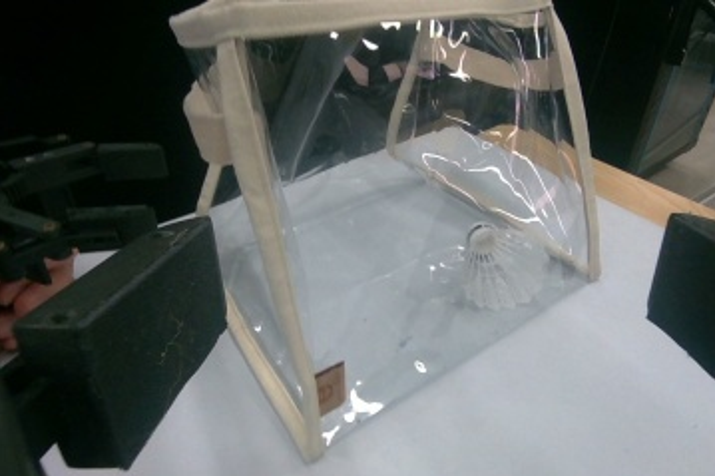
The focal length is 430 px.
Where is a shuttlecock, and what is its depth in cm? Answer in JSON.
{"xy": [504, 263], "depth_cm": 35.4}
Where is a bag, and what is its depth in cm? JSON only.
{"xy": [387, 112], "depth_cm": 39.5}
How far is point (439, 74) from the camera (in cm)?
38.5
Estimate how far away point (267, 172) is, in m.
0.157
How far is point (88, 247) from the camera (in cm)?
23.0
